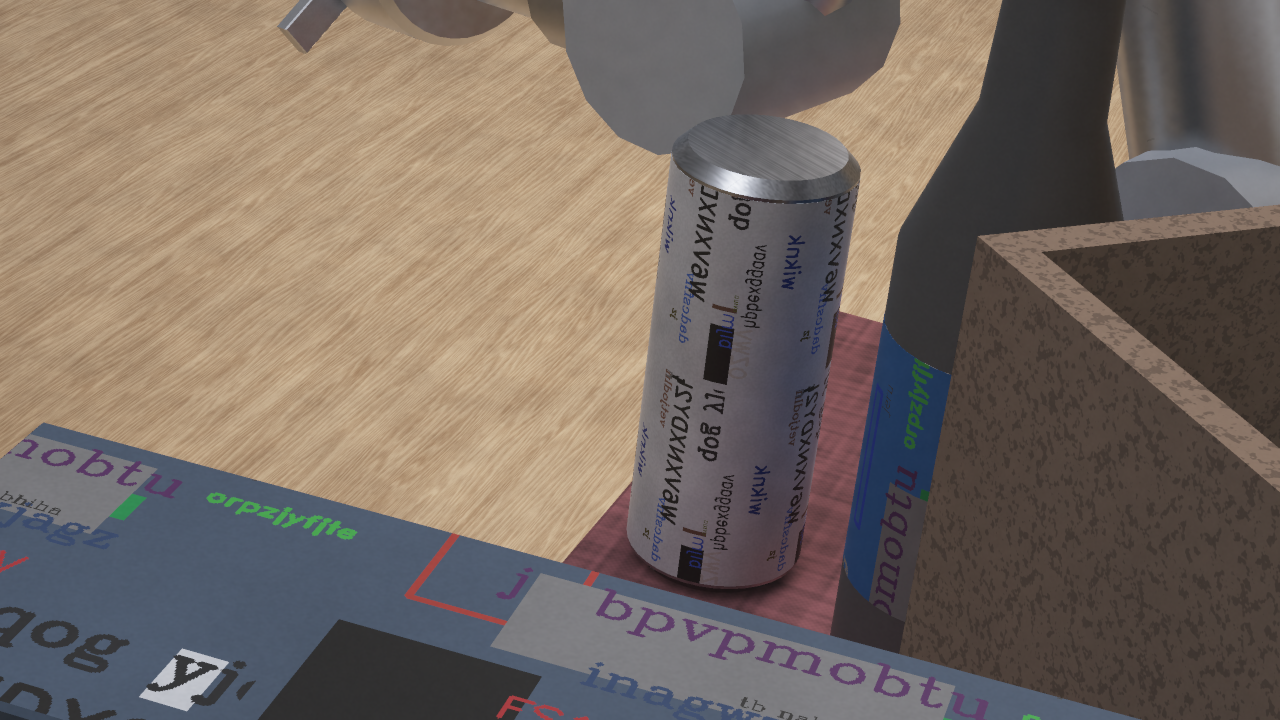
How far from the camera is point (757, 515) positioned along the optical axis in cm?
70.1

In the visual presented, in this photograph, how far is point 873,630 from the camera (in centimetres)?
65.0

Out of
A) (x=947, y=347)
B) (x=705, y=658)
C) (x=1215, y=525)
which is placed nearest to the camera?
(x=705, y=658)

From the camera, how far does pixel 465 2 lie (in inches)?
33.57

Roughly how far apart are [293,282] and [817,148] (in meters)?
1.547

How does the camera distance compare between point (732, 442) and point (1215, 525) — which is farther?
point (732, 442)

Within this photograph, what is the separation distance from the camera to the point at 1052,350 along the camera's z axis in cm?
41.0

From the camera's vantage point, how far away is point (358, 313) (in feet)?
7.022

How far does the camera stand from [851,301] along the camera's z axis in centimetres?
226.2

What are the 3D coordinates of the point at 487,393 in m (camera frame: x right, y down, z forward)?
(-0.128, 0.028, 2.039)

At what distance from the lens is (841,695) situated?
30.1cm

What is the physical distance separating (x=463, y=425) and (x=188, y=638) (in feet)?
5.553

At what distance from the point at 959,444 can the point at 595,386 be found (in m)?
1.630

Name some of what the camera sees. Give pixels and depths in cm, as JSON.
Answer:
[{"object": "can", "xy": [740, 349], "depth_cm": 67.4}]

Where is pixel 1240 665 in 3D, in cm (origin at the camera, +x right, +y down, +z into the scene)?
(9.2, 4.7, 37.2)

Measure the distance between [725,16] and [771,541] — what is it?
0.153 meters

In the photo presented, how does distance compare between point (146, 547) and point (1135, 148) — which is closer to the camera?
point (146, 547)

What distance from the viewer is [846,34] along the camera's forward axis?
0.733 meters
